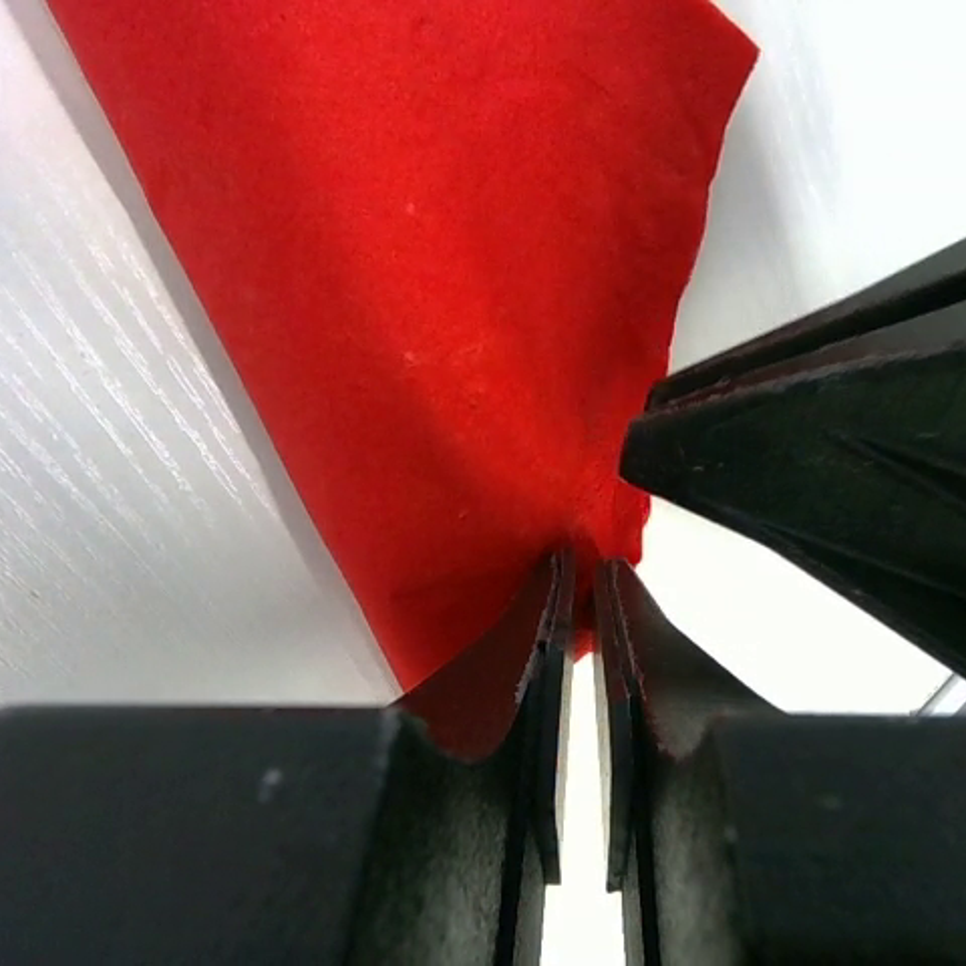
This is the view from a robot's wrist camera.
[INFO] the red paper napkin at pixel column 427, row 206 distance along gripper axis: 1.5 inches.
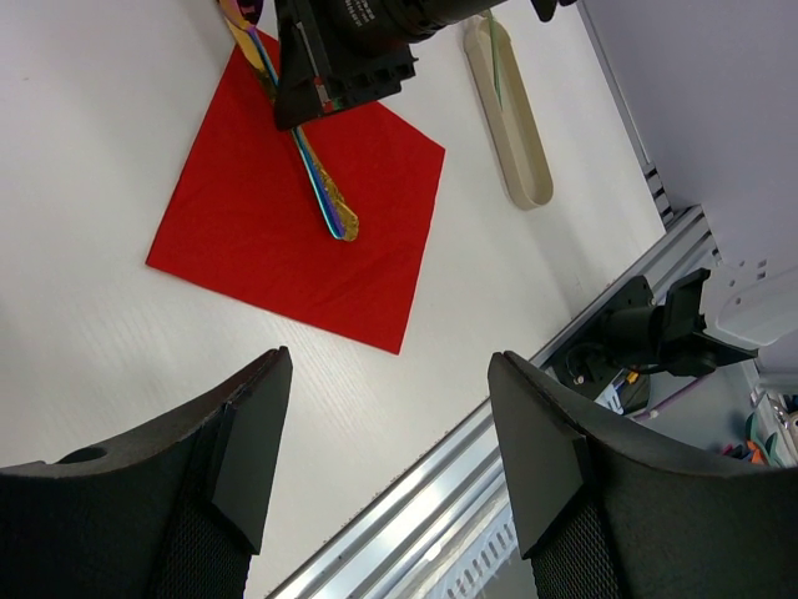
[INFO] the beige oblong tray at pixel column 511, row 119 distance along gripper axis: 15.2 inches.
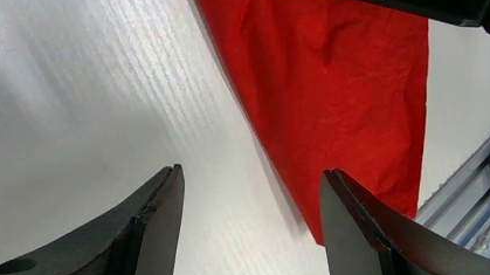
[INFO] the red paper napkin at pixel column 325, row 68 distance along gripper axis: 2.4 inches.
